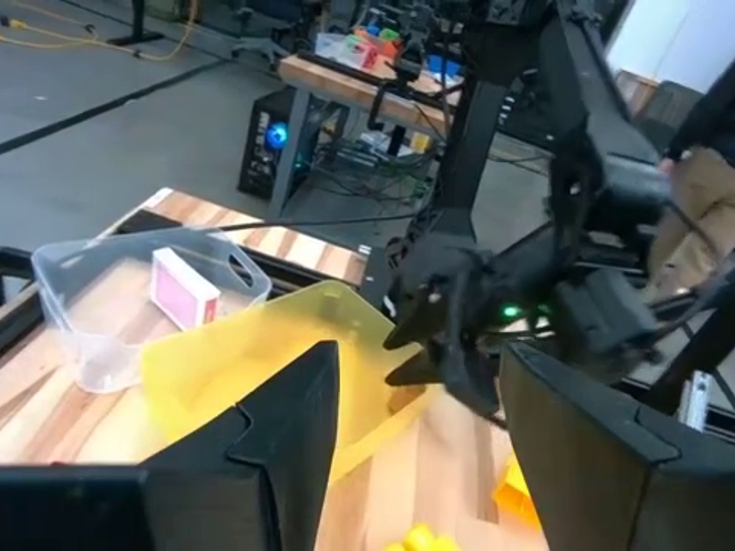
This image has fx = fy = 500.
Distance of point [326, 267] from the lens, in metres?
I'd estimate 0.75 m.
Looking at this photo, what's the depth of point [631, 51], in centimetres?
It's 369 cm away.
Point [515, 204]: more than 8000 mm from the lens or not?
no
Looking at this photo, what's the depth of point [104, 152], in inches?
Somewhere near 99 in.
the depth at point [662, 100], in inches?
It's about 139 in away.
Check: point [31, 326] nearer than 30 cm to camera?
no
